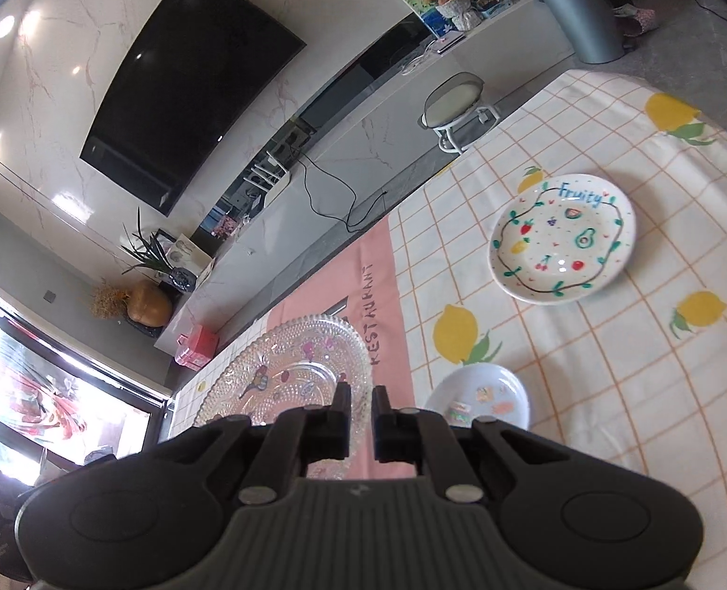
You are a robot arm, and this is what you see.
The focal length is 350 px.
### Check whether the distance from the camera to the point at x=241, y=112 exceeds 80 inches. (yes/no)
no

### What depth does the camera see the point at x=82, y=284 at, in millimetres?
about 2098 millimetres

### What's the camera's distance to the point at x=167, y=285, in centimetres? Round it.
about 221 centimetres

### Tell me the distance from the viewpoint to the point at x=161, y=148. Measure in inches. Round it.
about 57 inches

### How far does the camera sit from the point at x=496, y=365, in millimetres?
about 252 millimetres

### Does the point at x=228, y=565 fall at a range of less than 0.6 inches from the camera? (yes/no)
no

